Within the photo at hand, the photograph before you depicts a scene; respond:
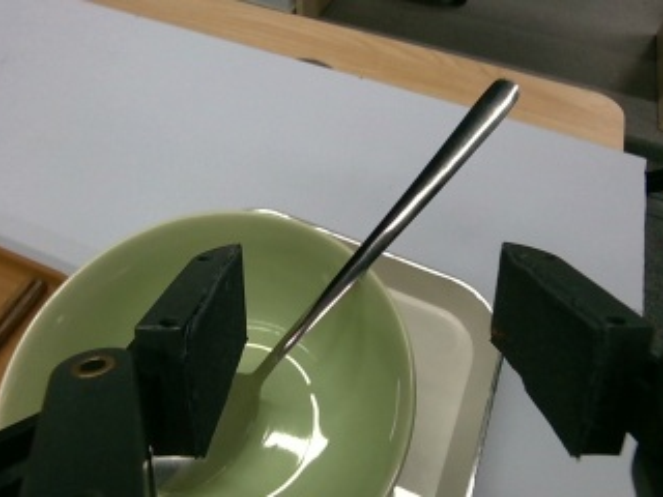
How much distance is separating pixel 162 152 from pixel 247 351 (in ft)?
0.50

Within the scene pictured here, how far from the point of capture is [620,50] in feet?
4.90

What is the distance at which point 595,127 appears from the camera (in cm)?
34.1

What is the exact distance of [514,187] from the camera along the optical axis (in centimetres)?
27.0

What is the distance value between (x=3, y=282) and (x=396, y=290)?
7.59 inches

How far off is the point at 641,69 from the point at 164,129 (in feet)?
5.47

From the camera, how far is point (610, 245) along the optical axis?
0.810 ft

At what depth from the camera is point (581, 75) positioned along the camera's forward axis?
1.40 metres

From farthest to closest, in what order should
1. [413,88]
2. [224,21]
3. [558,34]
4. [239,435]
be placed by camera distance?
[558,34]
[224,21]
[413,88]
[239,435]

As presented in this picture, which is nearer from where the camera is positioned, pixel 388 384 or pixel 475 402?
pixel 388 384

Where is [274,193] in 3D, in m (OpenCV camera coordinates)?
(-0.033, -0.032, 0.261)

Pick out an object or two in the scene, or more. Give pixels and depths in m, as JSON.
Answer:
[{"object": "steel spoon", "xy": [390, 222], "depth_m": 0.144}]

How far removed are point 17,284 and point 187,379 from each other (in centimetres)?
19.8

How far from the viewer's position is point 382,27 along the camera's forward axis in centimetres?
152.4

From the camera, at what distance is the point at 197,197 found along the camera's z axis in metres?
0.26

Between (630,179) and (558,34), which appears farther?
(558,34)

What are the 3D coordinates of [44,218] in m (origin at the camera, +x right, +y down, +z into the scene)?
(-0.157, -0.016, 0.245)

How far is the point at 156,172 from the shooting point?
0.878ft
